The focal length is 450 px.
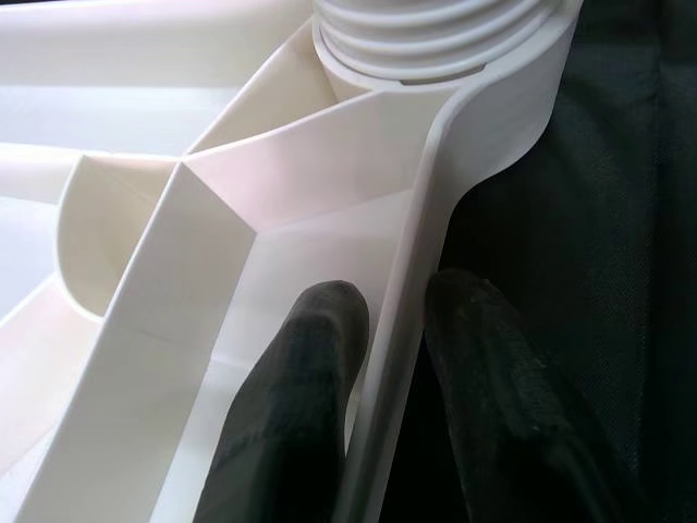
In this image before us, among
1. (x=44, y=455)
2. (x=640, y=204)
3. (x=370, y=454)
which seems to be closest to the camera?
(x=370, y=454)

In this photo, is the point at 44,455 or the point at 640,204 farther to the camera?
the point at 640,204

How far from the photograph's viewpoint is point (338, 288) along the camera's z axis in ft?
0.302

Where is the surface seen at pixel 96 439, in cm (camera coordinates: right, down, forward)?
(-6.3, 4.4, 10.7)

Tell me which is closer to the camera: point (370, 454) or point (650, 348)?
point (370, 454)

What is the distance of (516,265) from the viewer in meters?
0.121

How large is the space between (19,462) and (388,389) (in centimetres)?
12.5

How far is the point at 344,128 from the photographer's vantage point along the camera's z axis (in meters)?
0.116

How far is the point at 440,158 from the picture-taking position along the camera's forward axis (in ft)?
0.331

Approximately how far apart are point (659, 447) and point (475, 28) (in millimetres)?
99

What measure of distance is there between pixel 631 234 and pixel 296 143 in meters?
0.092

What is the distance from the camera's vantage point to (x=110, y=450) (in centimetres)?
11.0

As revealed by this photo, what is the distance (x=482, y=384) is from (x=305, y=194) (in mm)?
93

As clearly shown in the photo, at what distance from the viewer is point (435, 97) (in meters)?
0.105

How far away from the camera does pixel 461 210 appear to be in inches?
5.35

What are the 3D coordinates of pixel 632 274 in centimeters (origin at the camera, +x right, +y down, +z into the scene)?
(7.0, 0.4, 11.4)

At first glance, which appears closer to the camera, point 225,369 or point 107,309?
point 107,309

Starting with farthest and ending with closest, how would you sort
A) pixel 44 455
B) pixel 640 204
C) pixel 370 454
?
1. pixel 640 204
2. pixel 44 455
3. pixel 370 454

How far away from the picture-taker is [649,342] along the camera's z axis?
107 mm

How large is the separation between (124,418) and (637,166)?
6.08 inches

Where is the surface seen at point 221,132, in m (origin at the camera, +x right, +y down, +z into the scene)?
(-0.039, -0.037, 0.131)

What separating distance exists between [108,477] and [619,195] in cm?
15.3

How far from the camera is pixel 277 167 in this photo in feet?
0.424
